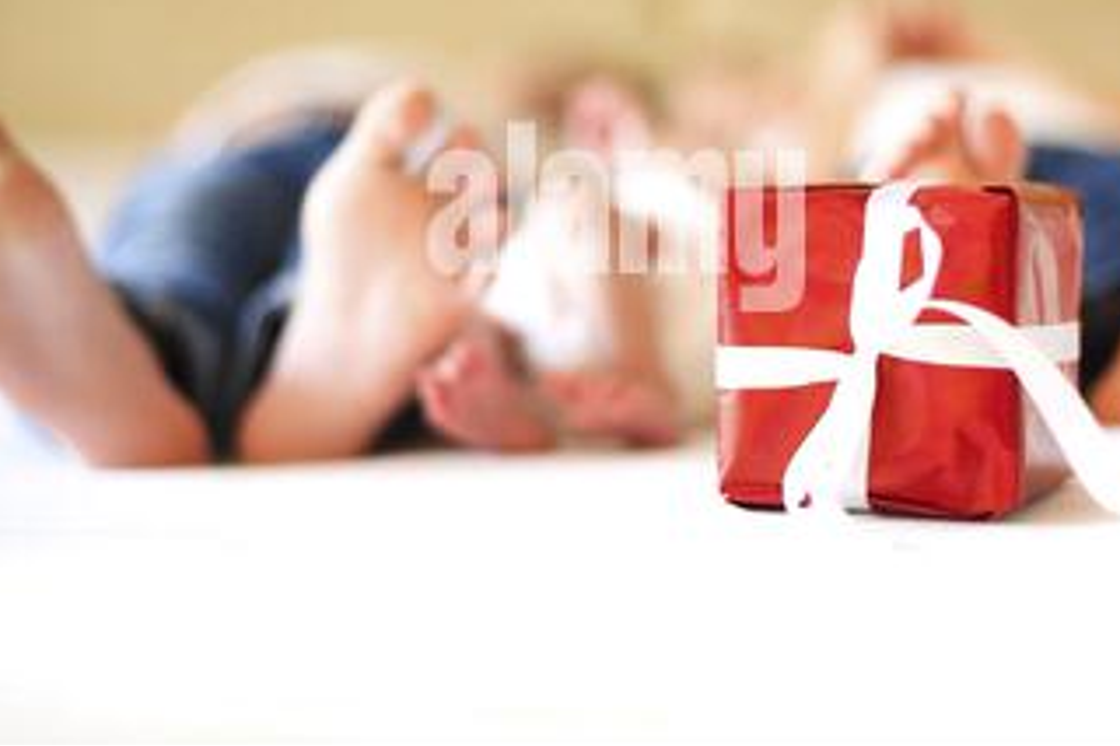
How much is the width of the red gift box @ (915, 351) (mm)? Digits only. 117
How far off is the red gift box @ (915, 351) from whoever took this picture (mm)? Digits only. 923
